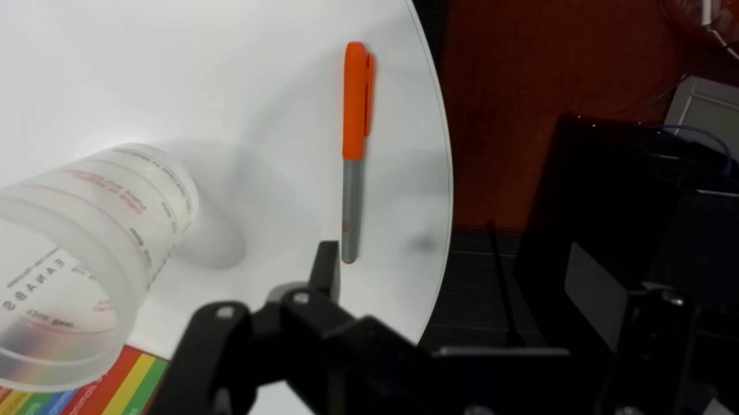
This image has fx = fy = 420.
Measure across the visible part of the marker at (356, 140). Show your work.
Actual size ≈ 14.0 cm
Opposite edges: (354, 261), (359, 42)
Apparent size = √((359 - 354)² + (261 - 42)²) = 219 px
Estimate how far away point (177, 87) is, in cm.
24.3
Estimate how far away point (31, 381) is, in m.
0.191
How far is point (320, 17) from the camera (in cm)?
22.6
